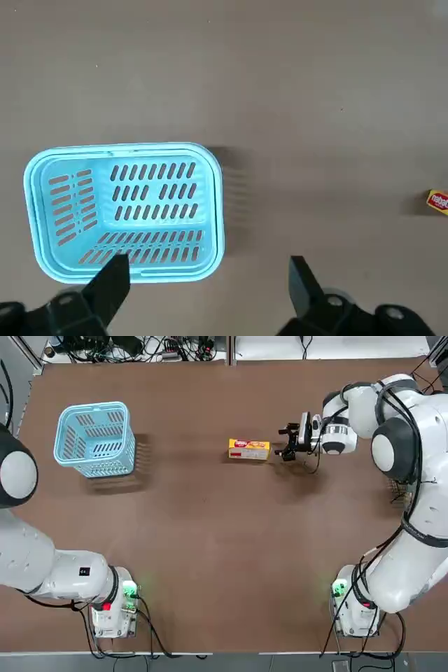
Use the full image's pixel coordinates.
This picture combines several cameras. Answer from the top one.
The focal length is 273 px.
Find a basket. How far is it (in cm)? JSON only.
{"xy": [43, 210], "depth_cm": 45.9}
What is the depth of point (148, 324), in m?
0.675
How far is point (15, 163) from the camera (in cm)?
61.7
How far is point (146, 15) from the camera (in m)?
0.563
